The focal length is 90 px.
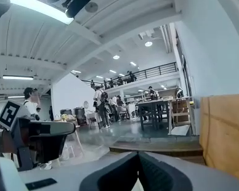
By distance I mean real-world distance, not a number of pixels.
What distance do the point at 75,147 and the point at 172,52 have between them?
23.892 feet

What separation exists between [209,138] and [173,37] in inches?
236.88

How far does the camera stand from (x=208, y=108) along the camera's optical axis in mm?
850

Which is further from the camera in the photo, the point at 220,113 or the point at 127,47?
the point at 127,47

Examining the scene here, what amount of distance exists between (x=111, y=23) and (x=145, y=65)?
4.944 metres

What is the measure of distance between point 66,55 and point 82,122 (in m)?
3.630

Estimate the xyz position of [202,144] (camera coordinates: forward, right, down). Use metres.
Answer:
(0.953, 1.257, 0.740)

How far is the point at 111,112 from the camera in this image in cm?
360.8

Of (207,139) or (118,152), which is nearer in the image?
(207,139)

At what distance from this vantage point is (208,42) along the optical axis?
2.255ft

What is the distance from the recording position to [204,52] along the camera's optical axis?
862mm

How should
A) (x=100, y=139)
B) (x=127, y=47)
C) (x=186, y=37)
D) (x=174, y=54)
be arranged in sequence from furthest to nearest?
(x=127, y=47), (x=174, y=54), (x=100, y=139), (x=186, y=37)

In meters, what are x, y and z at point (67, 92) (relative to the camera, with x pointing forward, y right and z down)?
(4.971, -2.826, -0.194)

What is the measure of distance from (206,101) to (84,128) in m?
4.436

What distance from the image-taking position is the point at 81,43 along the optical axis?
7.989 feet

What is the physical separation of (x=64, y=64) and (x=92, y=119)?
2.363m

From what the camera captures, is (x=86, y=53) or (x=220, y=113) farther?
(x=86, y=53)

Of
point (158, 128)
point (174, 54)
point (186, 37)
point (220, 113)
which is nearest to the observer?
point (220, 113)

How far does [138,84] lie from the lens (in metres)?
6.514

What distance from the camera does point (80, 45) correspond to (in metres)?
2.526

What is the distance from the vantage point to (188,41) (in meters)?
1.552

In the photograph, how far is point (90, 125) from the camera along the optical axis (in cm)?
376.0

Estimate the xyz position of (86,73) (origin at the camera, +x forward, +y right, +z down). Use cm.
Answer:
(720.6, -255.9, -169.9)
